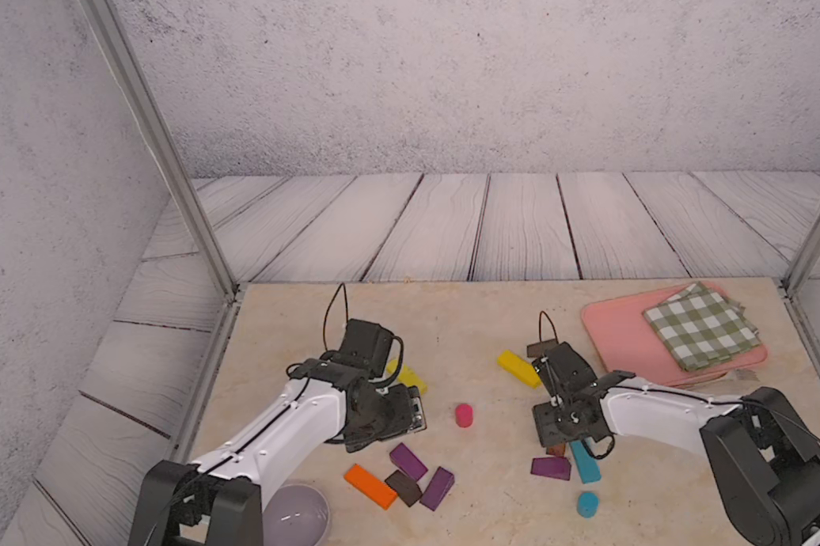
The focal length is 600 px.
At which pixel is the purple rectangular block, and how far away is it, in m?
(440, 486), 0.936 m
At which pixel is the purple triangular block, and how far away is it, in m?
(405, 460), 0.973 m
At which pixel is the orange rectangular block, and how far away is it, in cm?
(358, 475), 96.0 cm
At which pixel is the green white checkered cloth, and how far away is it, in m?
(703, 328), 1.139 m
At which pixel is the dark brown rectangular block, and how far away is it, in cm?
(406, 490), 93.2 cm
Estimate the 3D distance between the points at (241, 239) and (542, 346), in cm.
63.0
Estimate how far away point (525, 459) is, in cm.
97.7
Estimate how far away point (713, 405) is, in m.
0.596
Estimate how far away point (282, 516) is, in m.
0.889
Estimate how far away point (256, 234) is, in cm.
117.9
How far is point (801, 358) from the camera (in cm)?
111.4
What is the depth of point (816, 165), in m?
1.067
